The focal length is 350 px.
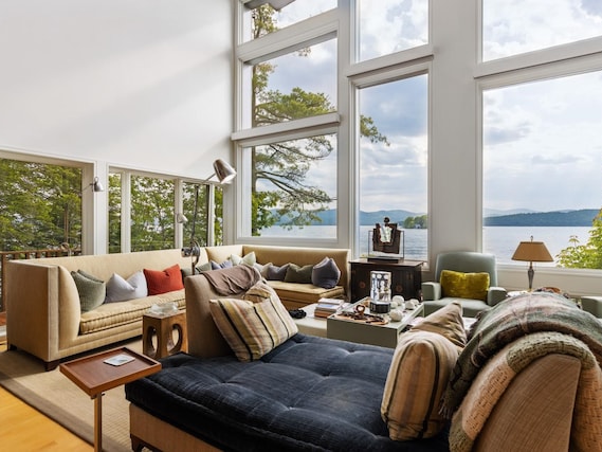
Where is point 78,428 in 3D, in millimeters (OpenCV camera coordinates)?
(-1295, 1181, 2090)

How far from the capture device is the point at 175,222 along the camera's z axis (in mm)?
5527

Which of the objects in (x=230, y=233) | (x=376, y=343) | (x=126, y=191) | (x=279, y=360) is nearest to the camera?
(x=279, y=360)

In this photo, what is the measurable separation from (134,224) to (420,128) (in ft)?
13.6

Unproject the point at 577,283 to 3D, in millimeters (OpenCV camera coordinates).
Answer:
(2975, 616, 3662)

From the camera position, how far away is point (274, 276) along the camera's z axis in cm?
501

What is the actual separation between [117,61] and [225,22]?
2454 millimetres

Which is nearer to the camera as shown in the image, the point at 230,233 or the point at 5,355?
the point at 5,355

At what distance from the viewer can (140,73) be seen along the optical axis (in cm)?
482

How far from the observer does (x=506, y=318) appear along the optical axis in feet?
3.56

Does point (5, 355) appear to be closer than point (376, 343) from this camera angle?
No

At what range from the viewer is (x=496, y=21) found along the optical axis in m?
4.17

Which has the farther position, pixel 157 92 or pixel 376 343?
pixel 157 92

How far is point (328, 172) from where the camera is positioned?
18.1ft

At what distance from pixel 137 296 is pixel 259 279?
75.7 inches

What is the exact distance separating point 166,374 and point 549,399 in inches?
61.8

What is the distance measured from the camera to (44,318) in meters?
2.91

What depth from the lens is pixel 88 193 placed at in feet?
14.5

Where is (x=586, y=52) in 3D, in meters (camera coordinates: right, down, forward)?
(3.02, -1.83, 3.58)

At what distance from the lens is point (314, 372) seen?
1779 mm

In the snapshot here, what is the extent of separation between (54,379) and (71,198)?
2.39 metres

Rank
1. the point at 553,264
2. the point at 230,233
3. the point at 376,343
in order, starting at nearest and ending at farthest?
the point at 376,343 < the point at 553,264 < the point at 230,233

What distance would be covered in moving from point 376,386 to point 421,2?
5.06 metres
